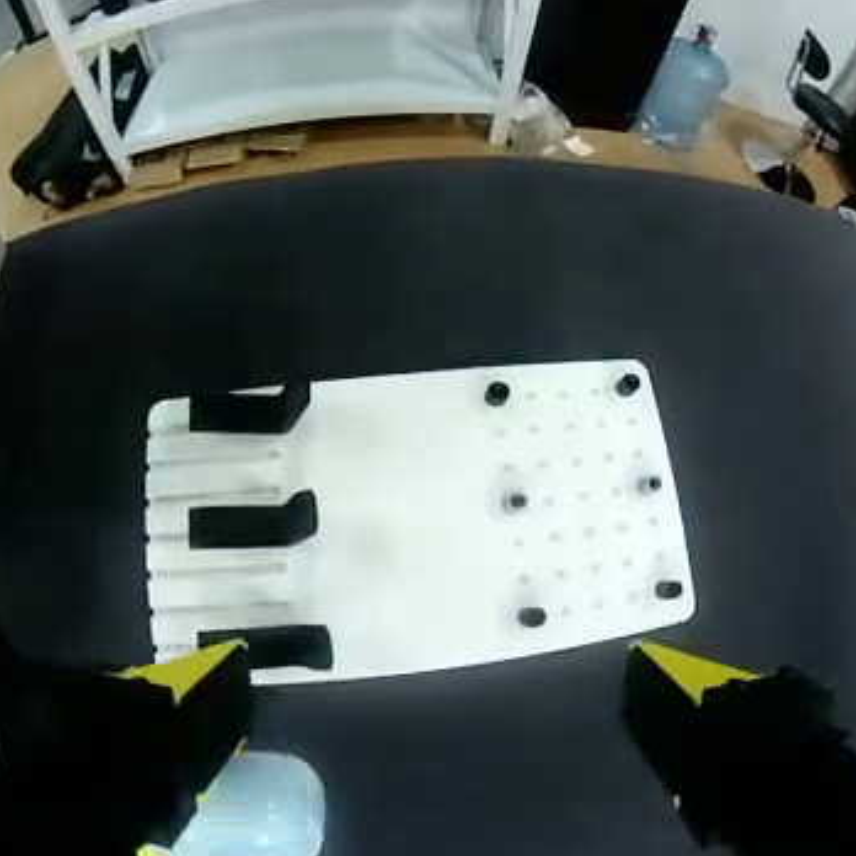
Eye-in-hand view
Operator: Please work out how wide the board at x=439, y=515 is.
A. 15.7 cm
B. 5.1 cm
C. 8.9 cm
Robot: A. 15.7 cm
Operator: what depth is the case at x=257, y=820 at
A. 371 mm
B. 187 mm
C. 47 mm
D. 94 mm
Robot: D. 94 mm
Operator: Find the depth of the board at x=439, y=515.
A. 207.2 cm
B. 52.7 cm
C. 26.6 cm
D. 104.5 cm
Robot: C. 26.6 cm
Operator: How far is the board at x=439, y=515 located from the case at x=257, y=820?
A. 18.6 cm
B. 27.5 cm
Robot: A. 18.6 cm
